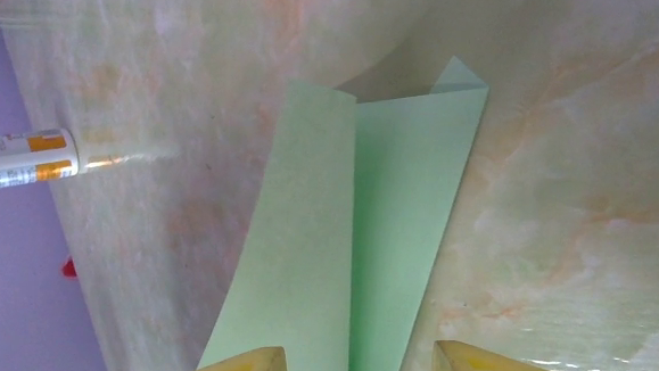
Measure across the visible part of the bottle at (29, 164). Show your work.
Actual size ≈ 4.7 cm
Edges: (26, 134), (32, 182)
Size in the image = √((32 − 26)² + (182 − 134)²) = 48 px
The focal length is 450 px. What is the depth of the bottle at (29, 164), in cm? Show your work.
Depth = focal length × actual size / size in the image = 450 × 4.7 / 48 = 44.1 cm
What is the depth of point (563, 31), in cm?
10.5
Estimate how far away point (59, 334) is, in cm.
63.7
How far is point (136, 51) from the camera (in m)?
0.29
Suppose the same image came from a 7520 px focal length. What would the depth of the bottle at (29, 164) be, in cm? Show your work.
Depth = focal length × actual size / size in the image = 7520 × 4.7 / 48 = 736.3 cm
